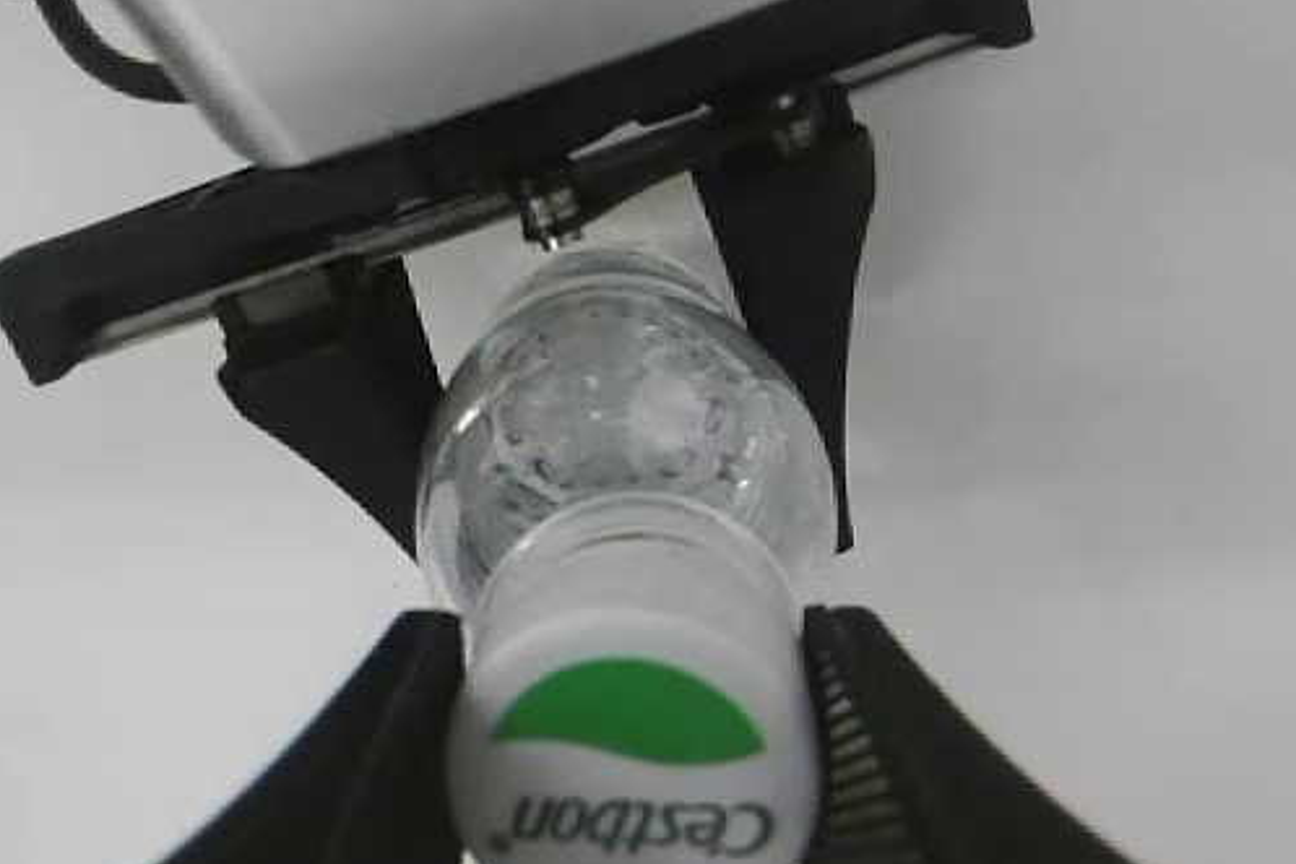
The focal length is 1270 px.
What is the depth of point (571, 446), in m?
0.161
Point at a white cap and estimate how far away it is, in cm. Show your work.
Location: (633, 737)
Edge pixels: (454, 719), (810, 719)
Size in pixels = 810 - 454 = 356 px
True size: about 2.9 cm
Depth = focal length * true size / size in pixels = 1270 * 2.9 / 356 = 10.3 cm
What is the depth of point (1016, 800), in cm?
8.5
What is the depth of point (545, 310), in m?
0.178
